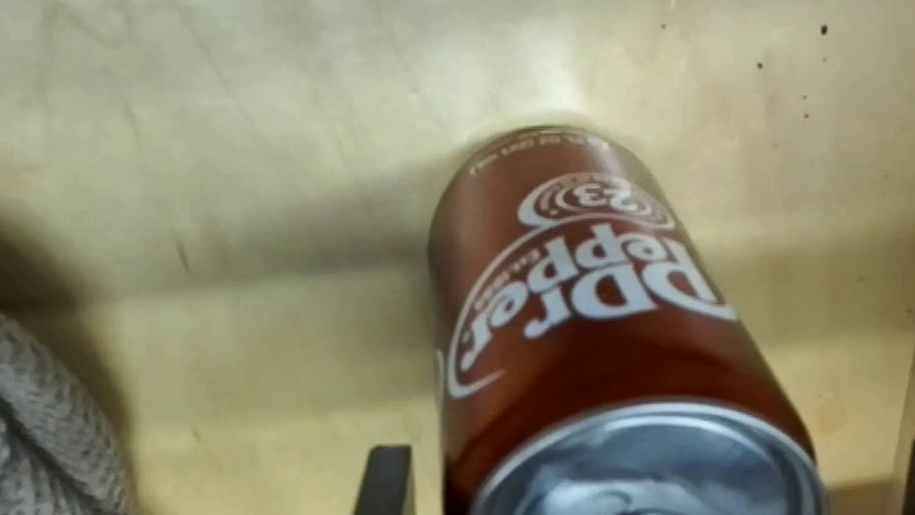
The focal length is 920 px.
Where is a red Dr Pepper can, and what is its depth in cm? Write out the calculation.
Pixel: (633, 495)
Endpoints: (443, 439), (761, 357)
Apparent span = sqrt((761 - 443)^2 + (439 - 357)^2) = 328 px
Actual span: about 4.9 cm
Depth = focal length * actual span / apparent span = 920 * 4.9 / 328 = 13.7 cm
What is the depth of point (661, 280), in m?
0.146
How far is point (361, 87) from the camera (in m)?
0.192
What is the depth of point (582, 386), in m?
0.128
